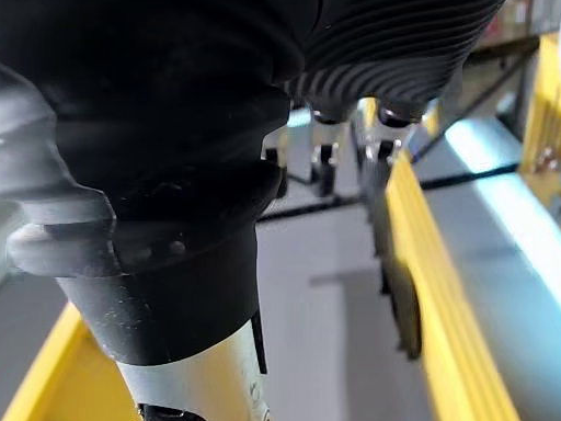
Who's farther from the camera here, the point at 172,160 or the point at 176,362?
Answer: the point at 176,362
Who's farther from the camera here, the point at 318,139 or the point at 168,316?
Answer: the point at 318,139
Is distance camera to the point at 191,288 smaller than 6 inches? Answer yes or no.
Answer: yes
